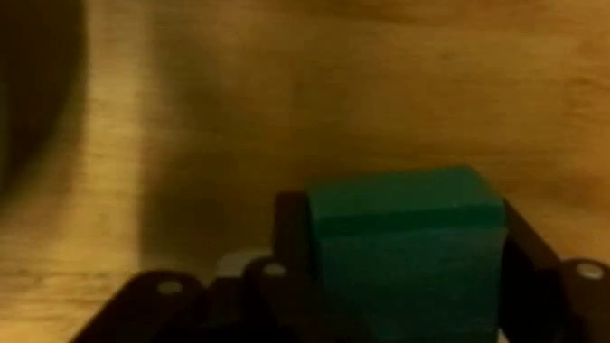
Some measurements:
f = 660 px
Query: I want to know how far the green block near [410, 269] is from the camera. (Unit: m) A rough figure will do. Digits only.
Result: 0.14
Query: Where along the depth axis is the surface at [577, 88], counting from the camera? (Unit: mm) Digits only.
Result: 182
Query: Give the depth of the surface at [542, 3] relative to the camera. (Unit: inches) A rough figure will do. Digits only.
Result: 7
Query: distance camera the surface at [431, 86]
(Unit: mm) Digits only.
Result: 180
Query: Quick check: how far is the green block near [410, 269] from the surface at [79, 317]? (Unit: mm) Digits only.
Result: 109
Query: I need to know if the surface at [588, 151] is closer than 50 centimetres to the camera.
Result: Yes.
